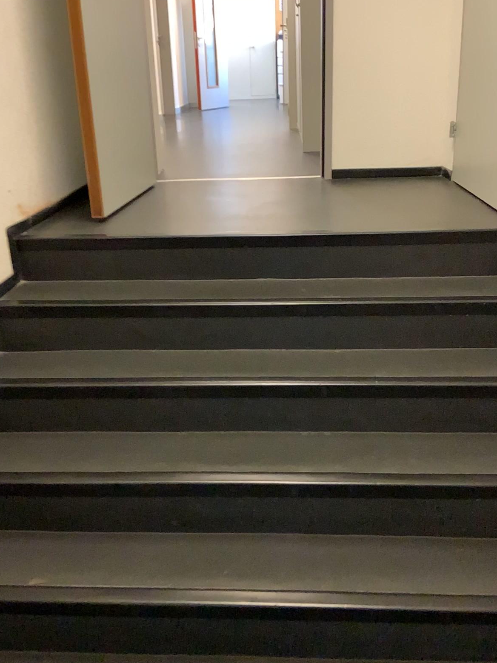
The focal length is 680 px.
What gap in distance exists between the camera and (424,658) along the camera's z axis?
1.73 metres

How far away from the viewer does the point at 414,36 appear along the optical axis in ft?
10.8

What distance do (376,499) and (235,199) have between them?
165 centimetres

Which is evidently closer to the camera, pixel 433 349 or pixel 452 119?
pixel 433 349

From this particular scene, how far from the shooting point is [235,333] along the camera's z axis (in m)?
2.31

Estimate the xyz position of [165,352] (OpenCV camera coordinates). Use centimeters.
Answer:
(-27, 7, 225)

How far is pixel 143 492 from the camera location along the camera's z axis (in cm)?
194

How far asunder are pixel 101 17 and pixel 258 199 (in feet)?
3.29

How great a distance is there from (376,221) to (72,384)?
4.34 feet

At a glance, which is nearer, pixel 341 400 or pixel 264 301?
pixel 341 400

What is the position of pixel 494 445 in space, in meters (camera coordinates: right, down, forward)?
(0.72, 0.33, 2.00)

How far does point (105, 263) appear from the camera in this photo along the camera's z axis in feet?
8.20

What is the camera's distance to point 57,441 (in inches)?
83.1

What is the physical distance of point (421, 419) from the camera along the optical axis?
81.1 inches

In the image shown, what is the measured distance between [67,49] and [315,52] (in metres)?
1.92

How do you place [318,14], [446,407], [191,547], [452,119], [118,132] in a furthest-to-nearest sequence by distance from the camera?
[318,14] → [452,119] → [118,132] → [446,407] → [191,547]

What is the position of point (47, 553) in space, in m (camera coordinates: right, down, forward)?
(-0.54, 0.60, 1.87)

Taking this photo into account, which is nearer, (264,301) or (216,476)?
(216,476)

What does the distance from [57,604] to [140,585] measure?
0.21m

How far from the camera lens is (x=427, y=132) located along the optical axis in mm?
3438

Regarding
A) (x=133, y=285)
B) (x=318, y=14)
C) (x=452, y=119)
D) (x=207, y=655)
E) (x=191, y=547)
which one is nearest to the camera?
(x=207, y=655)

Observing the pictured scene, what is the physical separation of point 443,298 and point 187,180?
5.59 ft

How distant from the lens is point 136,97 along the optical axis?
2.97 meters
